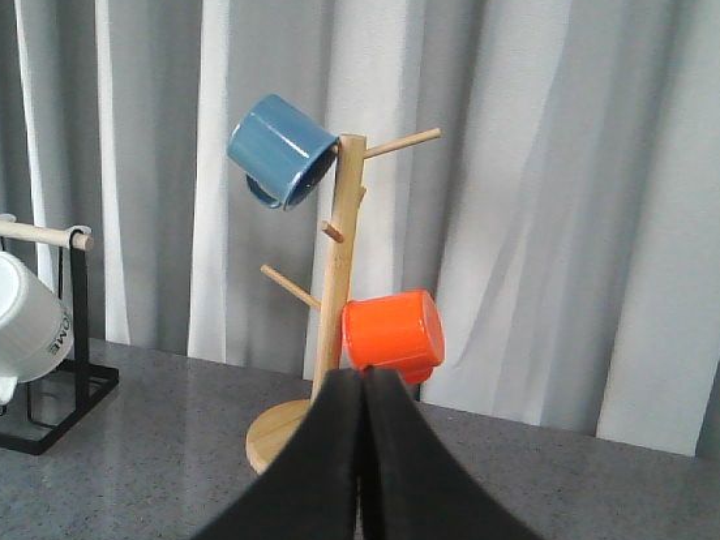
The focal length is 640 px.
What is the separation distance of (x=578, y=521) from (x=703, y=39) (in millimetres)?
416

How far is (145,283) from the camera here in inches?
28.94

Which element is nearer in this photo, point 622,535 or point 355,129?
point 622,535

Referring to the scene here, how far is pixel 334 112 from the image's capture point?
2.084 ft

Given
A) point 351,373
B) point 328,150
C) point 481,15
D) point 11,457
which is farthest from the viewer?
point 481,15

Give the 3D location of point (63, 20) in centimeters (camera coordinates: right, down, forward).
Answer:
(-30.0, -25.3, 65.1)

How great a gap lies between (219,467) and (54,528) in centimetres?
13.5

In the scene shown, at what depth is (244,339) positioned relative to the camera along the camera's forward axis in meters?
0.736

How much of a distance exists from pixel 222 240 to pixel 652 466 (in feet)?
1.592

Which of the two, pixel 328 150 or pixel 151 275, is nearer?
pixel 328 150

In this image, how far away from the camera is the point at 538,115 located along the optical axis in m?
0.567

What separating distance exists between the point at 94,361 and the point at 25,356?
7.41 inches

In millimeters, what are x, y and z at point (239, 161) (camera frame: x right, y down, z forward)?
(-98, -88, 519)

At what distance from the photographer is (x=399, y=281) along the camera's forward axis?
65.9 cm

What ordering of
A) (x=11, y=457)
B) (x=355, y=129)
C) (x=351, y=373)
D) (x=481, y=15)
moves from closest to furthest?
(x=351, y=373)
(x=11, y=457)
(x=481, y=15)
(x=355, y=129)

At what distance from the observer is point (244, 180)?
659 mm

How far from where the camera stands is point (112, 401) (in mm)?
637

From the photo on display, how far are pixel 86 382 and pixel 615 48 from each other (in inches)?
22.46

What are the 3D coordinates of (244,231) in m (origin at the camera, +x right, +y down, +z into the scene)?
(-0.123, -0.041, 0.684)

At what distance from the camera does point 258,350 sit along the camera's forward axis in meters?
0.747

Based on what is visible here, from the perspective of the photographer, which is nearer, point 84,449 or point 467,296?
point 84,449

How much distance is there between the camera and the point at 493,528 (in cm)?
6.7

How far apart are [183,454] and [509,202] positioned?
1.226ft
